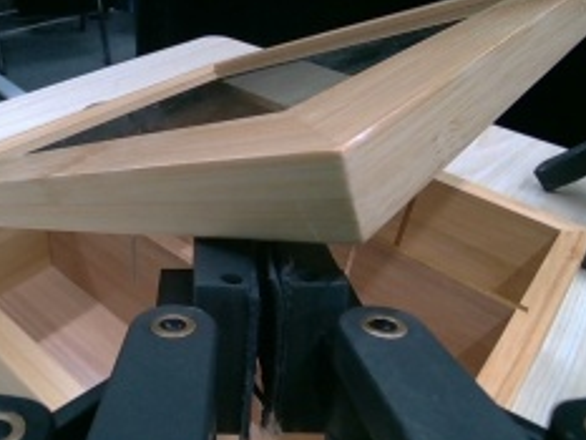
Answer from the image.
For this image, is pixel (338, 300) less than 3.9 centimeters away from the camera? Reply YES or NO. NO
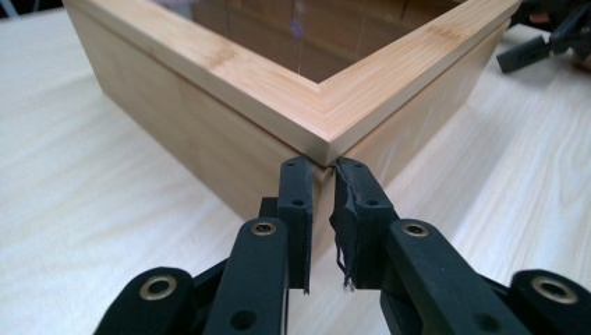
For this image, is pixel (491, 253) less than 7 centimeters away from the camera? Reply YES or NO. NO
